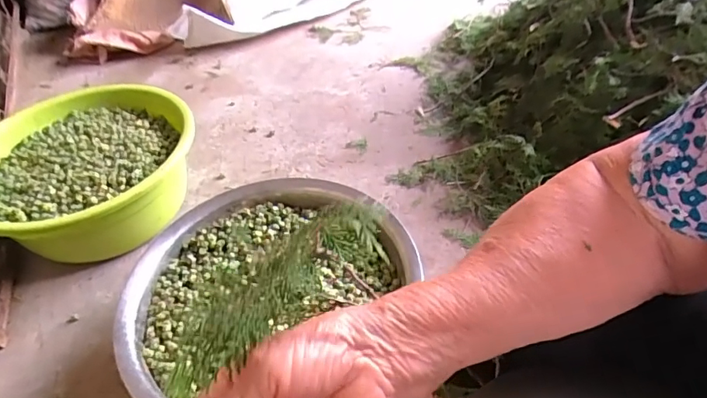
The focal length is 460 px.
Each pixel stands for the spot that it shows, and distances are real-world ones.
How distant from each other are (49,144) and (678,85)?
121.4 centimetres

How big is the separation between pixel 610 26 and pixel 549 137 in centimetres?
25.7

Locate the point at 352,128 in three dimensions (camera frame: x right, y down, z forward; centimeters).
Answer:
(-0.3, -17.9, 116.7)

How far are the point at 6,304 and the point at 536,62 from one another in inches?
47.81

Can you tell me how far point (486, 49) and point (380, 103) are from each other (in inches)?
12.98

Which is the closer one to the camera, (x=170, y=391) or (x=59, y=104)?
(x=170, y=391)

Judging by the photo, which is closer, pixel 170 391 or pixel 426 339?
pixel 426 339

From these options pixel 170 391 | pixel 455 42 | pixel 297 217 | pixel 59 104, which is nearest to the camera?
pixel 170 391

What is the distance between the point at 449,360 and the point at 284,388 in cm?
9.0

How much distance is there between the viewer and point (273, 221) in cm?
81.5

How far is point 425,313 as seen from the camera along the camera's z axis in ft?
0.814

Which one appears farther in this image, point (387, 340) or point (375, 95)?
point (375, 95)

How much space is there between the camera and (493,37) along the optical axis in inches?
50.07

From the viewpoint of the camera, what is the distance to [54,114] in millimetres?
1019

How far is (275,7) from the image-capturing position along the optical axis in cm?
175.3

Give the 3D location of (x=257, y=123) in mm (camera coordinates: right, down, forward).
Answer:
(-251, -197, 1192)

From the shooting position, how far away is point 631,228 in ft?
0.875

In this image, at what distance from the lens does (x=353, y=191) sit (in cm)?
80.5

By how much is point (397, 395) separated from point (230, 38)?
152.0cm

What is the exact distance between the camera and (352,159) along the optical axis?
107.6 cm

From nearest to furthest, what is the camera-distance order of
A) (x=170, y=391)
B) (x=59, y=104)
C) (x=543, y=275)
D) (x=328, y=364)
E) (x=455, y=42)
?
(x=328, y=364), (x=543, y=275), (x=170, y=391), (x=59, y=104), (x=455, y=42)

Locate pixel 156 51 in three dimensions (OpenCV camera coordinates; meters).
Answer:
(-0.655, -0.490, 1.508)

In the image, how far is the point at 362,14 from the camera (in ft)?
5.566
